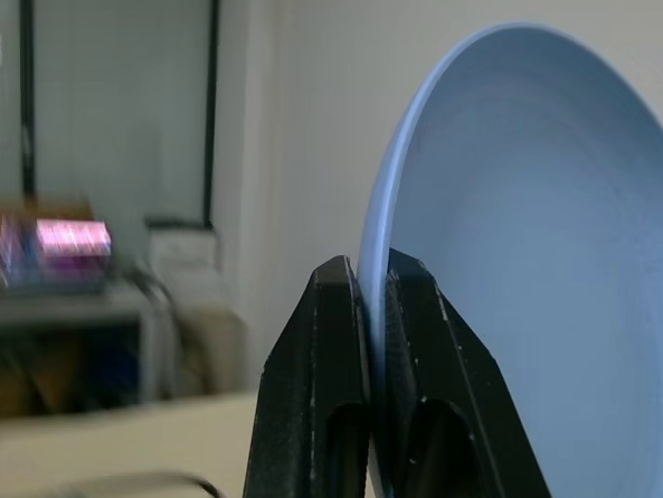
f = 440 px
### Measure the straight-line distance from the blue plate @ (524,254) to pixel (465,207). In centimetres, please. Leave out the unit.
3.2

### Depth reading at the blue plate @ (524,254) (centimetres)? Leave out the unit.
14.8

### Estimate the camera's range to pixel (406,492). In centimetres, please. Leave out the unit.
6.7

